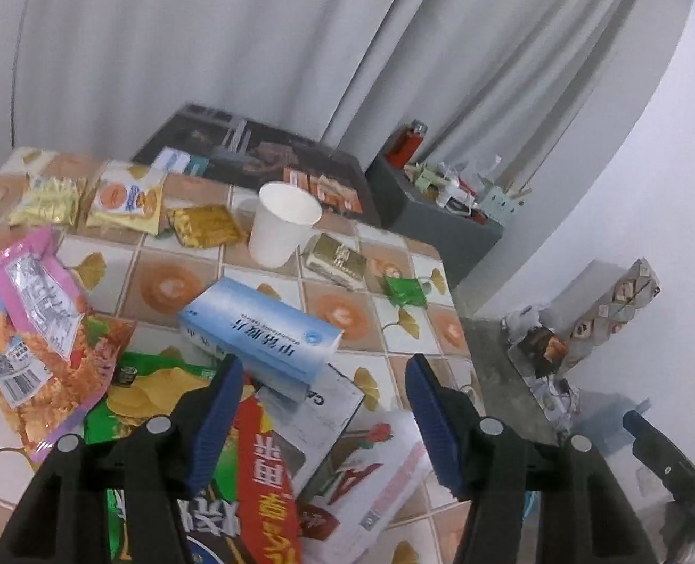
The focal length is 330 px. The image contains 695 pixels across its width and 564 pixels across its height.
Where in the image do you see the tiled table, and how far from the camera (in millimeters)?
(171, 287), 296 millimeters

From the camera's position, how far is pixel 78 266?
0.248m

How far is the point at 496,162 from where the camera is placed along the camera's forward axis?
1.129 metres

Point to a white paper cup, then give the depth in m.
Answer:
(283,223), 0.328 m

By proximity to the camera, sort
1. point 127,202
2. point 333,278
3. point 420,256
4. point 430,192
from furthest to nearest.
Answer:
point 430,192, point 420,256, point 333,278, point 127,202

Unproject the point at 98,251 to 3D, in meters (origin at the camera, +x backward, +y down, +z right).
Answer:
(-0.272, -0.033, -0.261)

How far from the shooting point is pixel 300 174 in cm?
70.0

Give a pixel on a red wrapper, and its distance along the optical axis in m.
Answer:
(272, 505), 0.149 m

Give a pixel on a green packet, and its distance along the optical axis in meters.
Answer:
(403,289), 0.451 meters

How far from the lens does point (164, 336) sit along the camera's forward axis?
259 millimetres

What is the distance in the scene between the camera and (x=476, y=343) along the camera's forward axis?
1.344m

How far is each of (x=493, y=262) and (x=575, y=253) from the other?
459 millimetres

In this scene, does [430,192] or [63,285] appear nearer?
[63,285]

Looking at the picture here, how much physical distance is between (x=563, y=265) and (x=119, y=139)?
193.5 cm

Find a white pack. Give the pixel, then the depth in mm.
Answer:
[374,483], 202 mm

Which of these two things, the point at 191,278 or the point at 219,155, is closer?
the point at 191,278

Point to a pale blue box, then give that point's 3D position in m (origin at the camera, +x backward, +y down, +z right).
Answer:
(262, 337), at (-0.253, 0.044, -0.067)

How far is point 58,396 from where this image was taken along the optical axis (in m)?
0.155

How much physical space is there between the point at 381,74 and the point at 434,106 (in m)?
0.295

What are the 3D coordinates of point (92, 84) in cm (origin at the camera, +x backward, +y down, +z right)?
(-63.1, -61.6, -76.4)

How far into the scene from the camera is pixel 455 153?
127.9cm

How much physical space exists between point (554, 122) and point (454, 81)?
0.565 m

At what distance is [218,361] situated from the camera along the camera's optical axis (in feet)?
0.890
